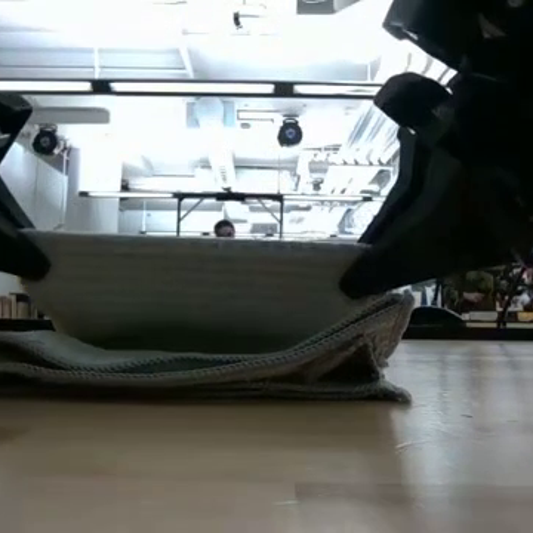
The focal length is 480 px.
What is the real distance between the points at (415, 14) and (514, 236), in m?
0.09
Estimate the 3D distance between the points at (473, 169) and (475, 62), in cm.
4.2
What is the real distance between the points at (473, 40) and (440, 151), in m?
0.04
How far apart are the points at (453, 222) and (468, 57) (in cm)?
6.6
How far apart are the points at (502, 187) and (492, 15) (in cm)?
6.0
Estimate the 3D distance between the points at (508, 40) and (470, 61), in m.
0.03
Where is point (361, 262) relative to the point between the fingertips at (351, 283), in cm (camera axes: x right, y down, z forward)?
0.3, -1.0, -0.8
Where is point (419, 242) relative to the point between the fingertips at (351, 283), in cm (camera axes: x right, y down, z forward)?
2.5, -1.9, -2.4
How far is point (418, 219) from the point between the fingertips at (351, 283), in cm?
4.6
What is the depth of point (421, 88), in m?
0.25
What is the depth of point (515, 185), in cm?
18.1
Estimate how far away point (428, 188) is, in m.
0.22
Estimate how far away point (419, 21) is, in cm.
16.8
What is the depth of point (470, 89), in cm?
21.1
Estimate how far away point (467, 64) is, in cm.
19.4
